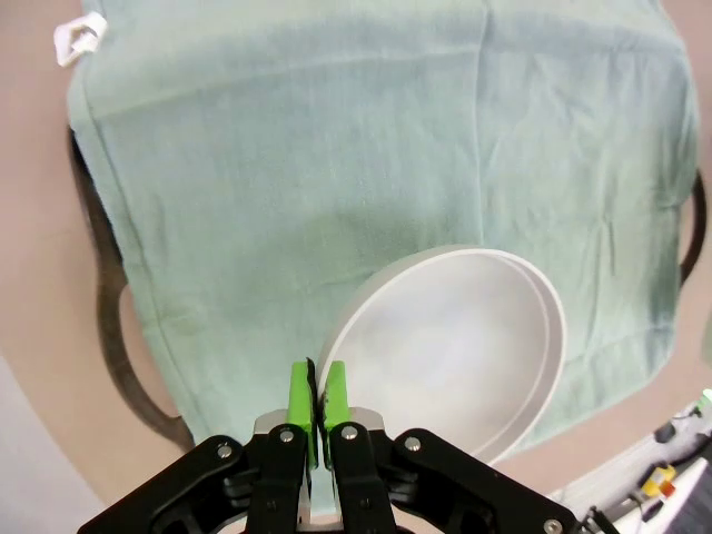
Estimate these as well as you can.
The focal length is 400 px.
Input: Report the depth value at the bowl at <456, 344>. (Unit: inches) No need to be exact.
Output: roughly 7 in
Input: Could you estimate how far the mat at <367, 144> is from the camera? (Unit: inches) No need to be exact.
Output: roughly 7 in
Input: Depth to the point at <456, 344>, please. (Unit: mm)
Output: roughly 182 mm
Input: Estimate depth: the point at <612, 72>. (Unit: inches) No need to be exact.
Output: roughly 8 in
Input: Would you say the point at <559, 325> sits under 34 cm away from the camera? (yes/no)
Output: yes
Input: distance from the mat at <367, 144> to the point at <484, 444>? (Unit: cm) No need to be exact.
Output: roughly 16 cm
